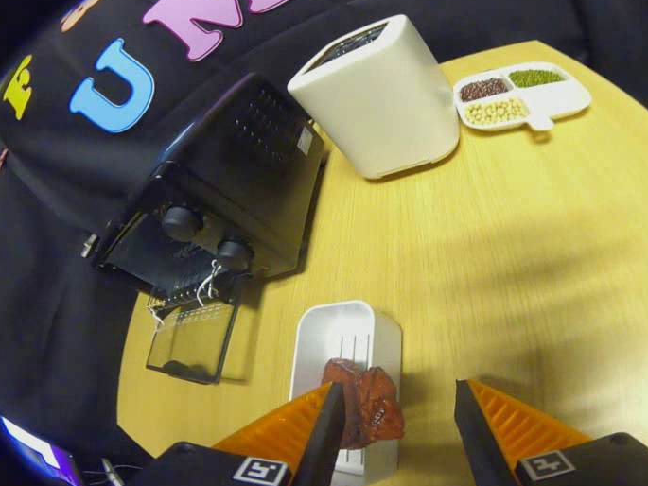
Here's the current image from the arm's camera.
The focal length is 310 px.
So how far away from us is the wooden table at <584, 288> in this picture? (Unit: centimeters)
about 15.0 centimetres

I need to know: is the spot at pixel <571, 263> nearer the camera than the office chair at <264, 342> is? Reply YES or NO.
I can't answer that: there isn't an office chair in the photo.

